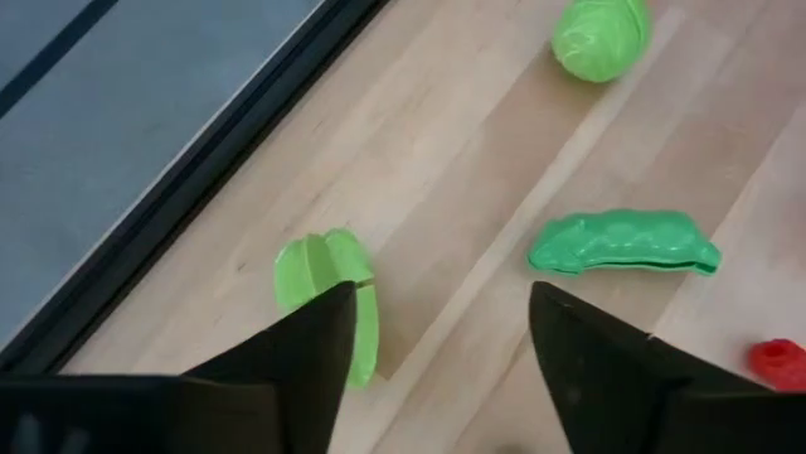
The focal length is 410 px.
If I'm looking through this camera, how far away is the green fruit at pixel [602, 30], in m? 0.214 m
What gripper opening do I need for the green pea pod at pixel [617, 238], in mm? 29 mm
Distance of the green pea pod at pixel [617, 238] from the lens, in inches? 7.8 in
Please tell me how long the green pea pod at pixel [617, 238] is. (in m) 0.085 m
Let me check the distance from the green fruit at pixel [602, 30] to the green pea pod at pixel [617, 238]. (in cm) 11.1 cm
